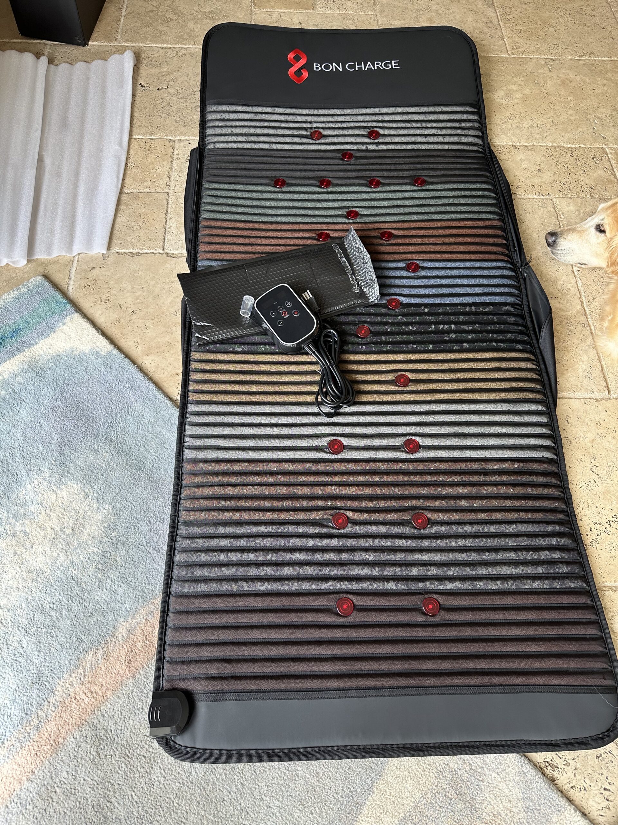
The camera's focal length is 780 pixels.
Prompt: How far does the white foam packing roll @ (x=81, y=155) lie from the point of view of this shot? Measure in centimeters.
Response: About 216.2cm.

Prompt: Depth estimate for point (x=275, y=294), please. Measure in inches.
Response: About 66.7in.

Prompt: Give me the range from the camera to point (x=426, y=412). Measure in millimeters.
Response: About 1710mm.

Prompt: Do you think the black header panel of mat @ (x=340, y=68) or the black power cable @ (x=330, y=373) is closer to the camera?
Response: The black power cable.

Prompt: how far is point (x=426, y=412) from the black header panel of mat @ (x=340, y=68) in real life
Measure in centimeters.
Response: About 104.0cm.

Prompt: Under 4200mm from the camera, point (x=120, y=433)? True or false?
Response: True.

